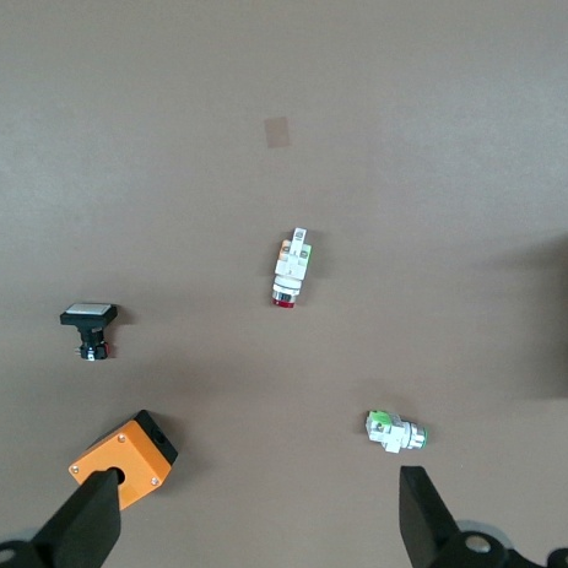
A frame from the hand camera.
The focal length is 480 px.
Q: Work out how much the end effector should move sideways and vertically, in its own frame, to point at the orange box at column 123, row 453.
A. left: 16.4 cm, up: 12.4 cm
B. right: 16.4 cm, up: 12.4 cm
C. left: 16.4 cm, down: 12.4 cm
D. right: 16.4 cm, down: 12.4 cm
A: C
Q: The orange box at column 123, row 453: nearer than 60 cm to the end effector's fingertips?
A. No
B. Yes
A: B
